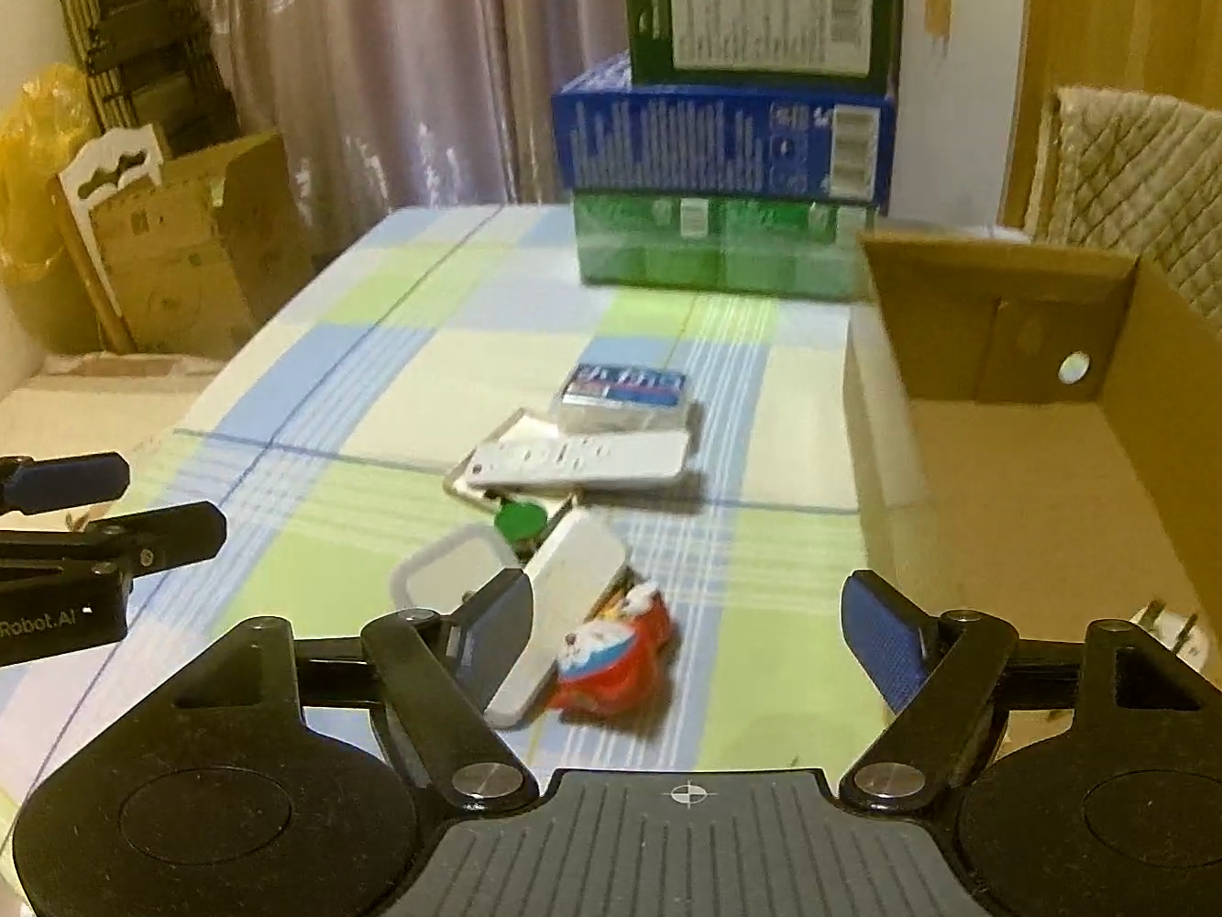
For the cardboard box at (1028, 497) to get to the white remote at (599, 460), it must be dragged across the image to the left.
versus the white remote, the red toy in camera depth: closer
Vertical direction of the red toy from the white remote in the frame: down
direction to move the red toy to reach the cardboard box at (1028, 497), left or right: right
